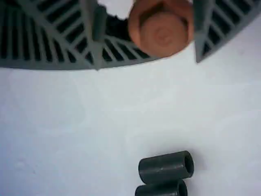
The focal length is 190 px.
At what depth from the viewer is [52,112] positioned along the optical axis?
0.204 metres

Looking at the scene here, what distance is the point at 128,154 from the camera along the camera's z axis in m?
0.213

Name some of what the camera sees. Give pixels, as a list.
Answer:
- copper-coloured bolt (161, 28)

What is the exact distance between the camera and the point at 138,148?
0.721 feet

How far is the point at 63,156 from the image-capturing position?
7.60 inches

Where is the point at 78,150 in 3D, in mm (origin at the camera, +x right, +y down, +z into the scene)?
(-51, 59, 199)

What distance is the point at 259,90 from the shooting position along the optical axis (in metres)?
0.301

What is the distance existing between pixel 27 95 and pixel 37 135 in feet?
0.151

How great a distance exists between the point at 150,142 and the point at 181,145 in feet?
0.143

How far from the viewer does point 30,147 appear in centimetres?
18.8

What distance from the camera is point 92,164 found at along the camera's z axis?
0.652 ft

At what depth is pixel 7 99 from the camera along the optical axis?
0.195m

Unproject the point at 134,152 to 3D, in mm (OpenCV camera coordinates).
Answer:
(10, 67, 216)

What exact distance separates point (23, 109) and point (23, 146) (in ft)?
0.124
